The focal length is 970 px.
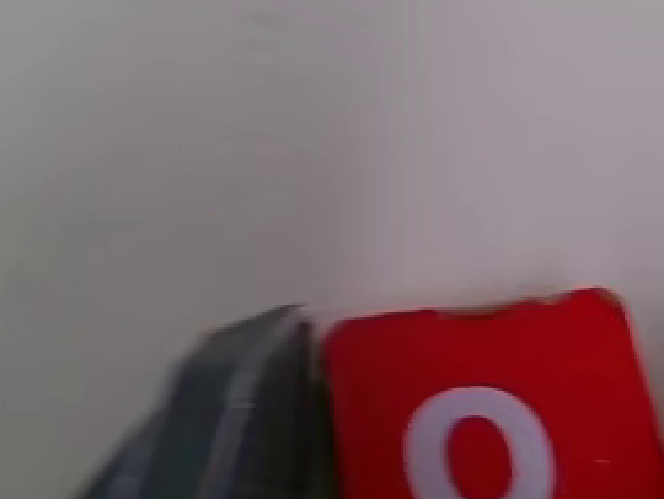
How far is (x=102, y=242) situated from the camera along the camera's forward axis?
0.106m

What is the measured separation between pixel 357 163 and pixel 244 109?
15 millimetres

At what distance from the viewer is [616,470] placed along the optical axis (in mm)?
91

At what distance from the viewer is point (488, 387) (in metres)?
0.093

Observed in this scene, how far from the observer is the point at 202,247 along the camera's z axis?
0.352 ft

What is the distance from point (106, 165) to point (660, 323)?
0.066m

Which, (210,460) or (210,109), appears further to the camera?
(210,109)

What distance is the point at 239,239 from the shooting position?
108mm

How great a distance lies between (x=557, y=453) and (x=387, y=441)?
1.6 cm

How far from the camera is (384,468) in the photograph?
9.0 cm

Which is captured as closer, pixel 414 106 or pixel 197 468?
pixel 197 468

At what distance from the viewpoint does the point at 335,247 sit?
109 mm

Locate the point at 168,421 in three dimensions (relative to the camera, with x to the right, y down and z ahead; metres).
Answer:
(-0.012, 0.013, 0.073)

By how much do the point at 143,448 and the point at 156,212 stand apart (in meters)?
0.042

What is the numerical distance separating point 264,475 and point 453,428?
0.074 feet

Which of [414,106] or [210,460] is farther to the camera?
[414,106]

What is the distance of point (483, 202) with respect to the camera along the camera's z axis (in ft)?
0.375

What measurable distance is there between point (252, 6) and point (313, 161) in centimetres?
2.3

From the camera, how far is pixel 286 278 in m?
0.107

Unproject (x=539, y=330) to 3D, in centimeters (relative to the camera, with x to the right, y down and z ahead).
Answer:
(2.1, 0.8, 9.6)

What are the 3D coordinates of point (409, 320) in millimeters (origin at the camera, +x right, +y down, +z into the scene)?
(8, 7, 95)
